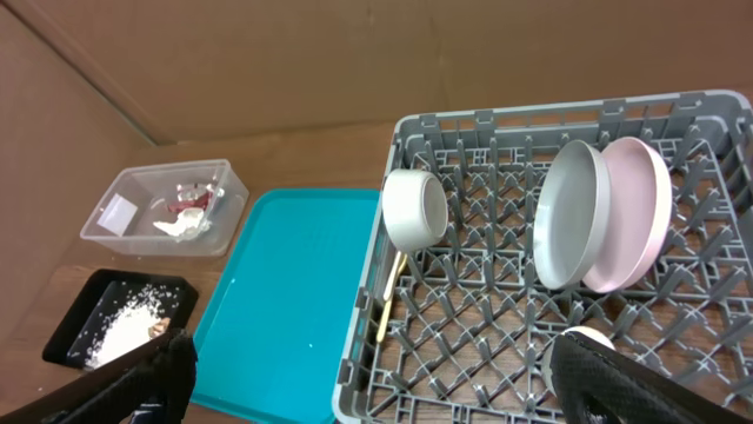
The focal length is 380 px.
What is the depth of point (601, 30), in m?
0.59
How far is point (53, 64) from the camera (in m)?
0.91
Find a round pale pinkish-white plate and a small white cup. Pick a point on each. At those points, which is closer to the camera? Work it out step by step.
Round pale pinkish-white plate: pixel (639, 174), depth ≈ 41.4 cm
Small white cup: pixel (414, 201), depth ≈ 47.5 cm
Compare the depths: 41.4 < 47.5
Answer: round pale pinkish-white plate
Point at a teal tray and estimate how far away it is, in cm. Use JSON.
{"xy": [275, 319], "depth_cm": 64.2}
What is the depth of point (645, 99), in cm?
55.3
